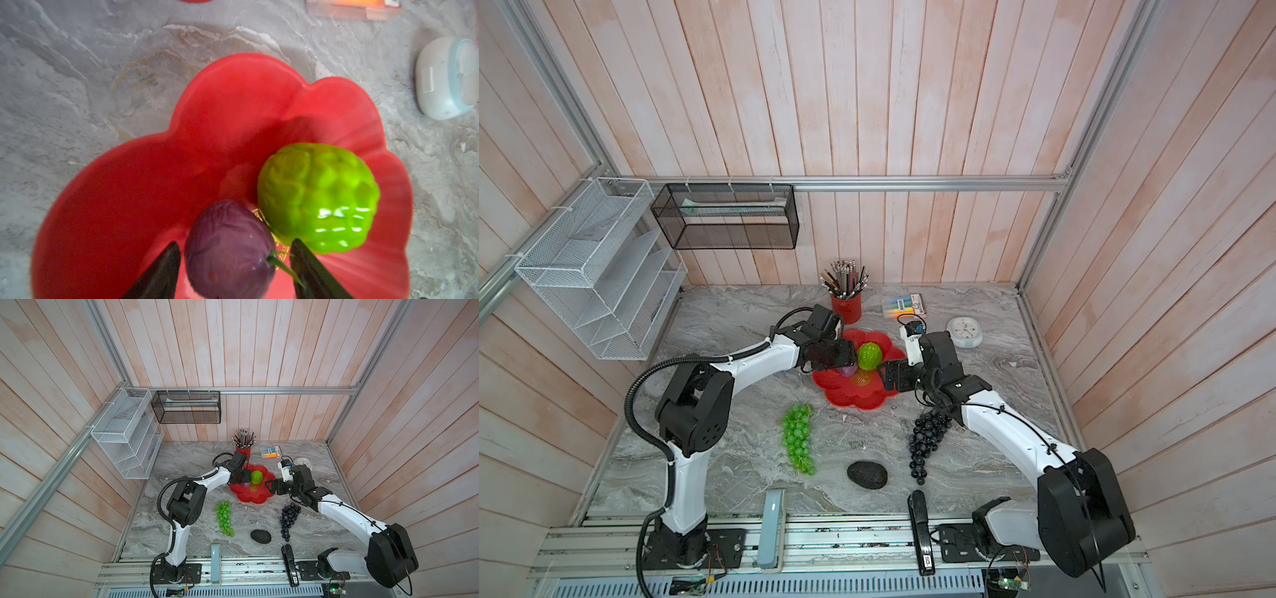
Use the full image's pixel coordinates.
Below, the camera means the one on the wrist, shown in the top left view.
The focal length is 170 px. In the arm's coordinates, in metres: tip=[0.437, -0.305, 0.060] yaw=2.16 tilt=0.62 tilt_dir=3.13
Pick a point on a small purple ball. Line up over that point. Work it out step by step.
Small purple ball: pixel (227, 251)
Spot straight below the gripper: (233, 251)
Offset right in the image ≈ -0.007 m
Offset up in the image ≈ 0.006 m
Image right, in the arm's axes = (cos(yaw), sin(yaw)) = (cos(2.16), sin(2.16)) = (-0.556, 0.831)
Image up, in the arm's axes = (-sin(yaw), cos(yaw)) = (-0.831, -0.556)
Move = offset right × image right + offset up × image up = -0.007 × (-0.556, 0.831) + 0.006 × (-0.831, -0.556) = (-0.001, -0.009) m
New position = tip + move = (0.437, -0.305) + (-0.001, -0.009) = (0.436, -0.314) m
Length of the move = √((-0.001)² + (-0.009)²) = 0.009 m
Already lined up (within 0.02 m)? 0.009 < 0.02, so yes
